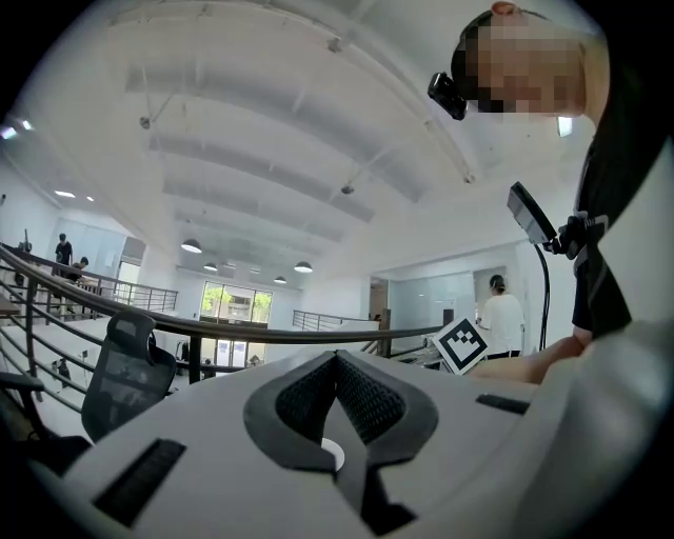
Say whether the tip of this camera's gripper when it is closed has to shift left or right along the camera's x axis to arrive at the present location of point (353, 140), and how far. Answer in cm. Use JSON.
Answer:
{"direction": "right", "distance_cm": 26.4}

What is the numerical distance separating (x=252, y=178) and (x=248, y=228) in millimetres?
2400

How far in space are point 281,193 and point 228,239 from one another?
11.543ft

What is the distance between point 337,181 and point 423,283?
157.08 inches

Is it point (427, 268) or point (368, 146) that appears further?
point (427, 268)

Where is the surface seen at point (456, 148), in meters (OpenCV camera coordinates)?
(1.772, -1.830, 1.675)

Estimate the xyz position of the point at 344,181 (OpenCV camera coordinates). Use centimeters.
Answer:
(18.0, -199.5, 322.1)

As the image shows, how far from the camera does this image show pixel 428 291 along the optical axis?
182.30 inches

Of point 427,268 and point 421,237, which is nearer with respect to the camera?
point 421,237

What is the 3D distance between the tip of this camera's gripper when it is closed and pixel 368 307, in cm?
481.7

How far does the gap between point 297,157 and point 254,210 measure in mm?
2318

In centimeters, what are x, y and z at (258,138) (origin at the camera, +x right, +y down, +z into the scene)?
(-141.2, -242.8, 221.3)

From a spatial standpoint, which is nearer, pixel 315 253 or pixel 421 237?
pixel 421 237

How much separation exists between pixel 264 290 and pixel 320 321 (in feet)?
10.286

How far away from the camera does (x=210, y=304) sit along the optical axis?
600.5cm

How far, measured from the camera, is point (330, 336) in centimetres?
102.6

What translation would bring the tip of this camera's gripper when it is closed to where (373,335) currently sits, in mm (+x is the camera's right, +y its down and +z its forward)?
(289, 459, 1117)

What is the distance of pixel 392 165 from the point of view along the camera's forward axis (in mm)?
2542

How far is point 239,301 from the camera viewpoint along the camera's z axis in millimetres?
6539

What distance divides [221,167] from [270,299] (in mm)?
5790

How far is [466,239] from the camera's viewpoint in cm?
230.7

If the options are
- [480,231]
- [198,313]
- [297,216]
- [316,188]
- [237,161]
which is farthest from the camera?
[198,313]

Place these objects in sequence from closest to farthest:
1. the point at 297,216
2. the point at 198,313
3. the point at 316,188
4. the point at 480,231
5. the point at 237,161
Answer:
the point at 480,231 → the point at 237,161 → the point at 316,188 → the point at 297,216 → the point at 198,313

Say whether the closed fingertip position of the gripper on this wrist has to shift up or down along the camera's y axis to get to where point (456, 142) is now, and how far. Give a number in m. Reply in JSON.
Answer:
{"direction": "up", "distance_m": 1.918}

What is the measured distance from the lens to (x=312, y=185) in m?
3.454

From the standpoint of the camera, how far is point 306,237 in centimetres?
562.6

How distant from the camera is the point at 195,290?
224.04 inches
